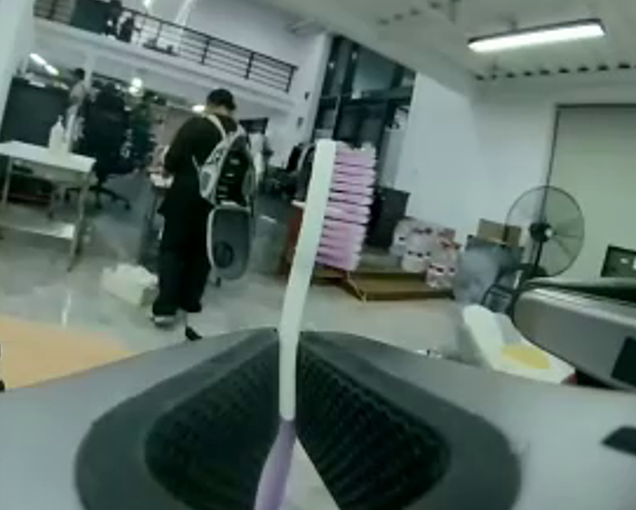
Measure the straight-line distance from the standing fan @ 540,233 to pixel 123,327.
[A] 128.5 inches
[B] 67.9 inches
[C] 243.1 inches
[A] 128.5 inches
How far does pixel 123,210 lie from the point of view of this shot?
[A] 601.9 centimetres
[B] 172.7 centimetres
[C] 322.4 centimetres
[C] 322.4 centimetres
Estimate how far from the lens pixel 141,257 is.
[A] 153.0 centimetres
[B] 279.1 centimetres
[B] 279.1 centimetres
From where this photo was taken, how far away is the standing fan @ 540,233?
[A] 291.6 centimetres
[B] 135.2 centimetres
[A] 291.6 centimetres
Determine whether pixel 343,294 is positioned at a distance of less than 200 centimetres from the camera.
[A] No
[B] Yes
[A] No
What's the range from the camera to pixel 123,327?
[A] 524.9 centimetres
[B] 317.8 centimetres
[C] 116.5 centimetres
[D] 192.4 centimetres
[D] 192.4 centimetres
